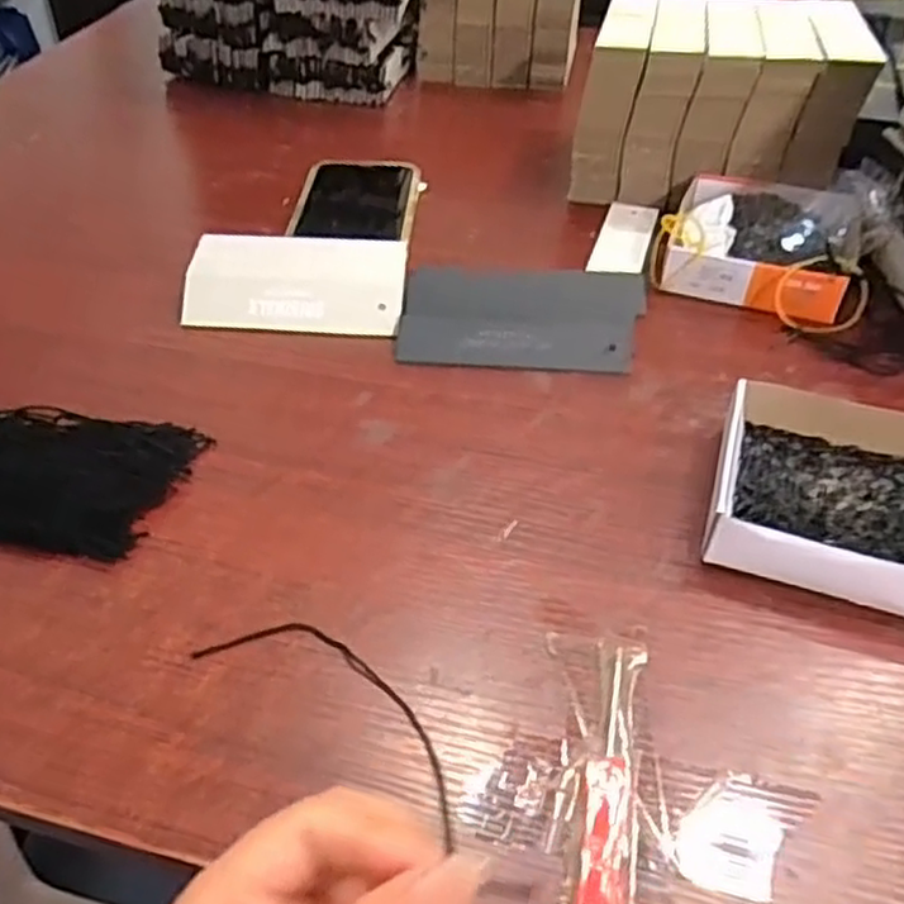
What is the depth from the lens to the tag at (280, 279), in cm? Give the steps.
Opposite edges: (184, 280), (404, 289)
True size parallel to the image plane ≈ 12.8 cm
Apparent size = sqrt((404 - 184)^2 + (289 - 280)^2) = 220 px
Focal length ≈ 860 px
Distance from the camera = focal length * true size / apparent size = 860 * 12.8 / 220 = 50.0 cm
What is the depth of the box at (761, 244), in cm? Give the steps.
Opposite edges: (660, 240), (858, 265)
True size parallel to the image plane ≈ 12.0 cm
Apparent size = sqrt((858 - 660)^2 + (265 - 240)^2) = 200 px
Distance from the camera = focal length * true size / apparent size = 860 * 12.0 / 200 = 51.6 cm
